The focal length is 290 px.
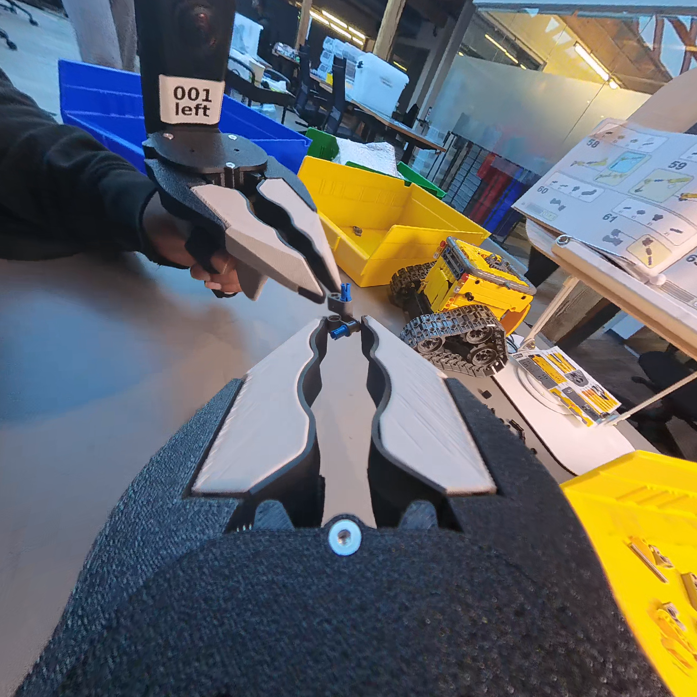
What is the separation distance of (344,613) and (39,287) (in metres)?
0.326

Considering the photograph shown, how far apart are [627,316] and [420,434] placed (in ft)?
13.435

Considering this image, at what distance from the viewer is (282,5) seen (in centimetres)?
481.4

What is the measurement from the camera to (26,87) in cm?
204.6

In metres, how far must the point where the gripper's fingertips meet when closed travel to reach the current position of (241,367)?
0.139

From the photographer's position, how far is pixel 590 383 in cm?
47.8

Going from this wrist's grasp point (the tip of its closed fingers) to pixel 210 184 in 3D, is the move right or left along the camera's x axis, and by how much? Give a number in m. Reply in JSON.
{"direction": "left", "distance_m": 0.084}

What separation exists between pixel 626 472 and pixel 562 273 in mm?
4527

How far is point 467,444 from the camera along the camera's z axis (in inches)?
2.89

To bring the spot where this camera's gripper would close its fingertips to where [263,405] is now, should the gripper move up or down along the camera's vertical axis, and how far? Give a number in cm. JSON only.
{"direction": "down", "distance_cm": 3.1}

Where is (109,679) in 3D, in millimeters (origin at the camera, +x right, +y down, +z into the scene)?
(-31, 42, 38)

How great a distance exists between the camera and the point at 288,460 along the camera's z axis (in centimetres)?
6.9

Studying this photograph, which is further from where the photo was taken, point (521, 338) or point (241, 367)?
point (521, 338)

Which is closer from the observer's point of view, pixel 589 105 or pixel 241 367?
pixel 241 367

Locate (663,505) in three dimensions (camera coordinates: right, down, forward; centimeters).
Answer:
(24.9, 12.4, 23.2)

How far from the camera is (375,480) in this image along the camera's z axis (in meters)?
0.079

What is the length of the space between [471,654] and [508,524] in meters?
0.024

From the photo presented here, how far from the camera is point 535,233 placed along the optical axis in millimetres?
364

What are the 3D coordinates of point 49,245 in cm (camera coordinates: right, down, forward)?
(-26.3, -9.0, 25.7)

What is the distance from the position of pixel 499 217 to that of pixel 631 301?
5.083 metres

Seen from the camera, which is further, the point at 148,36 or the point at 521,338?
the point at 521,338

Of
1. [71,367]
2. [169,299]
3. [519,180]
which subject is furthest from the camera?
[519,180]

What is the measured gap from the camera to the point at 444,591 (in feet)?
0.148

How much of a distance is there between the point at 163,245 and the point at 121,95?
363mm

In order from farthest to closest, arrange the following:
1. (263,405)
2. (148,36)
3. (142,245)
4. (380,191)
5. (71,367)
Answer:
1. (380,191)
2. (142,245)
3. (71,367)
4. (148,36)
5. (263,405)

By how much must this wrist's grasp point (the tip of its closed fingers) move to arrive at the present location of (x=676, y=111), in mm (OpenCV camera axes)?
(346, -235, 155)

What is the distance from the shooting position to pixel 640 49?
126.15 inches
